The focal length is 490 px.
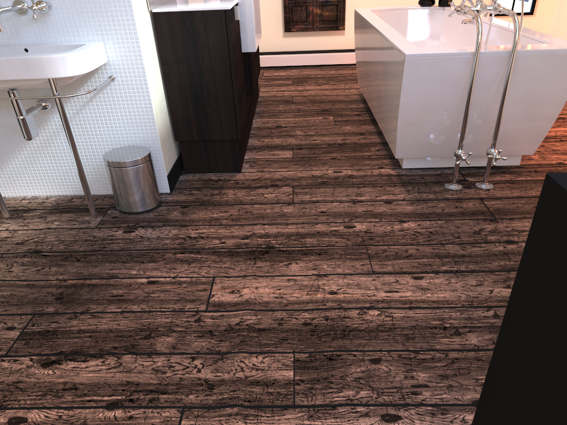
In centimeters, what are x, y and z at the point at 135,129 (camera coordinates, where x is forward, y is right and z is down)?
(238, -72, -50)

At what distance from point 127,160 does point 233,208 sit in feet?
1.76

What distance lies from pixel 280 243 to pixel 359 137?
144cm

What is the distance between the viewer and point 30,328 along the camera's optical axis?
166 cm

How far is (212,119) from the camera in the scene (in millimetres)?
2602

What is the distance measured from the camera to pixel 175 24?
2.36m

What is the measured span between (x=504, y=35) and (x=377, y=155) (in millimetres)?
983

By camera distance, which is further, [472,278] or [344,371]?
[472,278]

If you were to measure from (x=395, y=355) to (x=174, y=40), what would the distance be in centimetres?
182

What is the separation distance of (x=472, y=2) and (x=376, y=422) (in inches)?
80.1

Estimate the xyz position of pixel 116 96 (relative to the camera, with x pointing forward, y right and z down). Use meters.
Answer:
(2.30, -0.78, -0.63)

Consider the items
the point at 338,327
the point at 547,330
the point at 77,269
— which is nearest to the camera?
the point at 547,330

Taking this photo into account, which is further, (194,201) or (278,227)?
(194,201)

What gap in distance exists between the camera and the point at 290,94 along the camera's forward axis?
14.2 ft

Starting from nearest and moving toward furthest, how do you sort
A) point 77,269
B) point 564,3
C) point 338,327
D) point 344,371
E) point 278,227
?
point 344,371, point 338,327, point 77,269, point 278,227, point 564,3

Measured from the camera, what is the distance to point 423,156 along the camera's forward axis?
8.60 feet

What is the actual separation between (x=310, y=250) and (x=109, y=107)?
1.19 meters

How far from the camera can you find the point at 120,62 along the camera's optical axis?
2.21 m

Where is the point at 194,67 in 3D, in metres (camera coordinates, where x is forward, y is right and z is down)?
(2.46, -0.45, -0.83)

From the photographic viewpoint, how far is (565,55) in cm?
218

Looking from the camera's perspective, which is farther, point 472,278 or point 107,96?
point 107,96

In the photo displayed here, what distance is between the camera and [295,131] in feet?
11.2

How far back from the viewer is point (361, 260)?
1.94m
